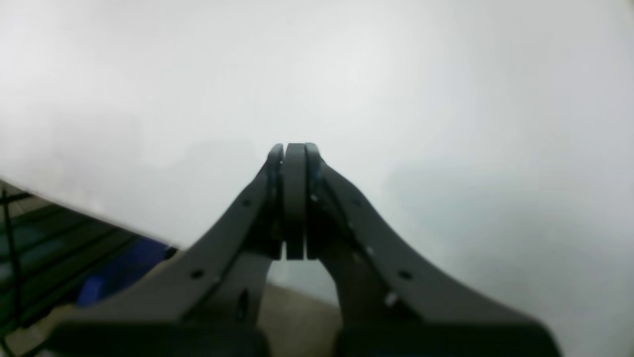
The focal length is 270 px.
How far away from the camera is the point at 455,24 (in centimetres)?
13.8

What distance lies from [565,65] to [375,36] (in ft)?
0.330

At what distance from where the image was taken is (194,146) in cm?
15.5

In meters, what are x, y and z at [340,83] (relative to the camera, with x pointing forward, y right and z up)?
(0.145, 0.012, 0.051)

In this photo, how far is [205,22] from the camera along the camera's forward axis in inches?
5.58

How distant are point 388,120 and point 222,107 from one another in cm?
9.1

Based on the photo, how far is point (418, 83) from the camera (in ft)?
0.471

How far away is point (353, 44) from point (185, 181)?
0.399 ft

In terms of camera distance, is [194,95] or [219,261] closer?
[219,261]

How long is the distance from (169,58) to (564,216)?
23.8 cm

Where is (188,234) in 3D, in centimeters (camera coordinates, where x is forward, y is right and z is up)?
(16.7, -7.9, -3.4)

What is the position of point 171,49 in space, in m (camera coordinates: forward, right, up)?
(0.145, -0.078, 0.069)

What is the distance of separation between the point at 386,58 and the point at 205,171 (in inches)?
4.66

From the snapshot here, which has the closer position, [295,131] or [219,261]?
[219,261]

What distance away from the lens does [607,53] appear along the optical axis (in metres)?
0.137

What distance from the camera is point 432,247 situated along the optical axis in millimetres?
161

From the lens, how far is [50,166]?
0.535 ft

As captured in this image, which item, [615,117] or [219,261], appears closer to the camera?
[219,261]

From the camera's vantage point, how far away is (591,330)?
0.166 metres

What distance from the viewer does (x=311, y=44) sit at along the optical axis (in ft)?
0.467

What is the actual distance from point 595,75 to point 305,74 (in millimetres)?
152
